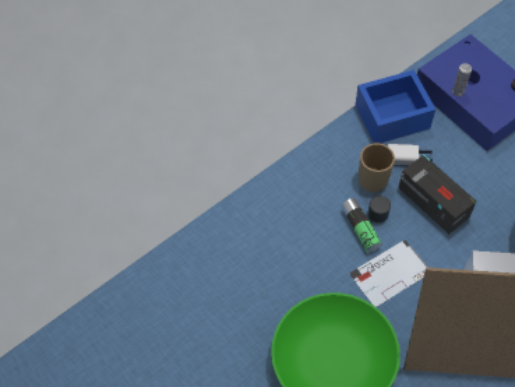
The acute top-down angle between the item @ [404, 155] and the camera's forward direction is 83 deg.
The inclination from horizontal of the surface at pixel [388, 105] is 2 deg.
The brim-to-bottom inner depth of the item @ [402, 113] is 1.3 inches.
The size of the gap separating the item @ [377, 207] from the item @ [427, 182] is 1.3 inches.
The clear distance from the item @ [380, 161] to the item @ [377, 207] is 0.7 inches.
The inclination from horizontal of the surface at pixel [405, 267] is 0 deg.
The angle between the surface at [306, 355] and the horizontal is 2 deg.
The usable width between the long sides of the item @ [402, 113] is 2.2 inches.
